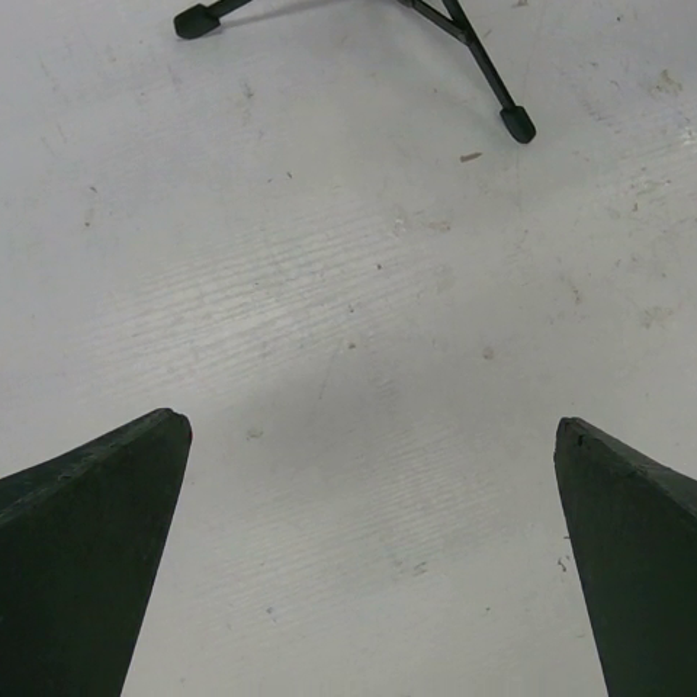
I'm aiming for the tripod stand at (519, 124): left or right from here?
Right.
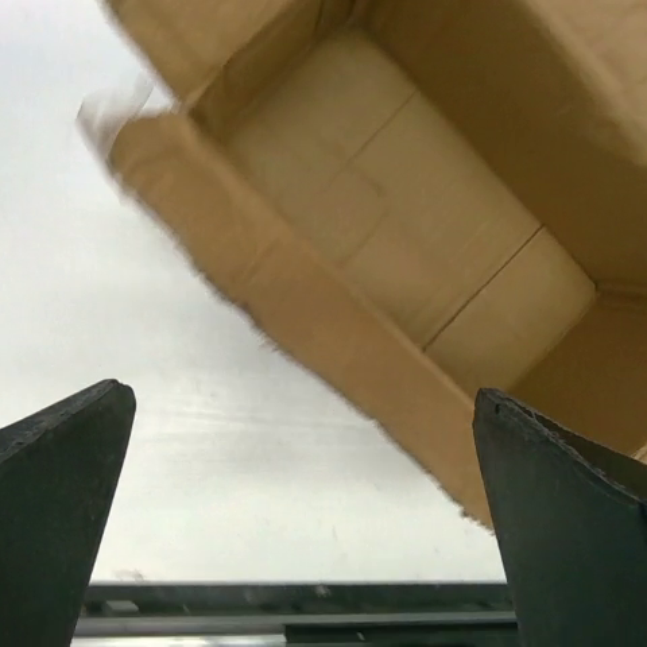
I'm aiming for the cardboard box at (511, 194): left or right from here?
Right.
